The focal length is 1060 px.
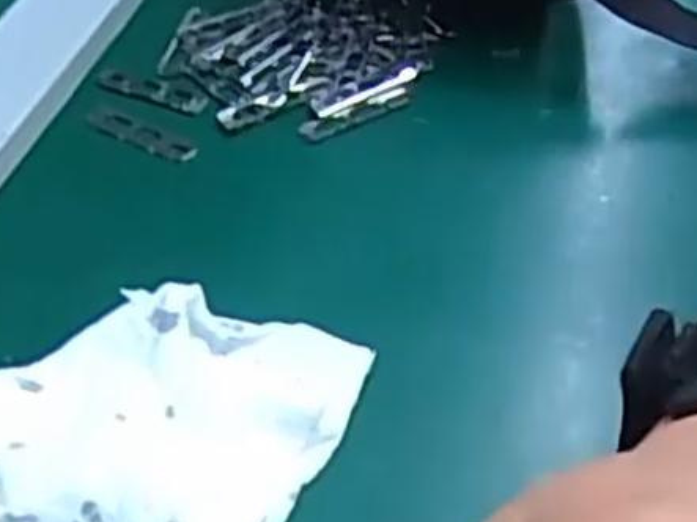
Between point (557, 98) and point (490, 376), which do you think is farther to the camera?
point (557, 98)

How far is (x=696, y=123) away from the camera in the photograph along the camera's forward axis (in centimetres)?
37.2

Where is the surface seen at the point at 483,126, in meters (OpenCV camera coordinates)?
(0.048, -0.048, 0.375)

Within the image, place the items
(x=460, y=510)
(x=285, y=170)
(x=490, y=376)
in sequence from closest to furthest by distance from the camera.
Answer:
(x=460, y=510) < (x=490, y=376) < (x=285, y=170)

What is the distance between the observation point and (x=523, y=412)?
290 millimetres

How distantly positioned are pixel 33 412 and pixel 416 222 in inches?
4.80

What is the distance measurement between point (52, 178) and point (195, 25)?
9.2 centimetres

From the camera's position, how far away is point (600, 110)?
0.38 meters

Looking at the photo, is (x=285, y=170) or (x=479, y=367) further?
(x=285, y=170)

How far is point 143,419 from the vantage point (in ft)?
0.91

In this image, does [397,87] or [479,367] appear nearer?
[479,367]

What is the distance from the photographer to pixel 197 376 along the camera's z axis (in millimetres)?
292

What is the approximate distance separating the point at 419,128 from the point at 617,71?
82mm

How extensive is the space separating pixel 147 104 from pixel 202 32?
0.153ft

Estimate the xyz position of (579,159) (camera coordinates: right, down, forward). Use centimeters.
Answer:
(8.0, -3.4, 36.0)

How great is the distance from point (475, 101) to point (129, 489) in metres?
0.19

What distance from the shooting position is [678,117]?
37.6cm

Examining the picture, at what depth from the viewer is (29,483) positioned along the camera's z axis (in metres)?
0.27

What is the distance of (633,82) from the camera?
387 mm

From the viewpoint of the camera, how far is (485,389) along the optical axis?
0.974 ft

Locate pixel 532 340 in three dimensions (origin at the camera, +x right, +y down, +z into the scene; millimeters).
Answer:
(53, 23, 307)

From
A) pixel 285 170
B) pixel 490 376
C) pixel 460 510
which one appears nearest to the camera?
pixel 460 510

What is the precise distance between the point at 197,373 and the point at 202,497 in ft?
0.12
